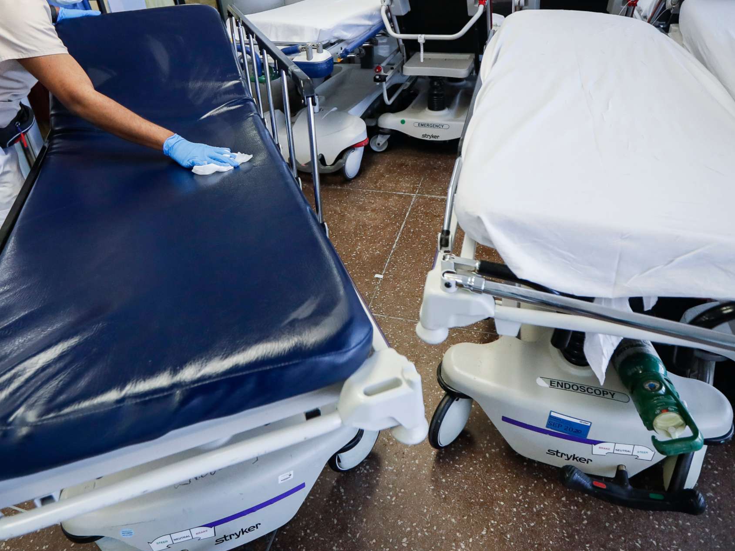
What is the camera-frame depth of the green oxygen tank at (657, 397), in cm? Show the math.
Edge pixels: (627, 339), (684, 453)
Actual span across the view ≈ 26.8 cm
Span in the image = √((684 - 627)² + (453 - 339)²) = 127 px
Focal length ≈ 500 px
Distance from the camera = focal length × actual span / span in the image = 500 × 26.8 / 127 = 105.5 cm
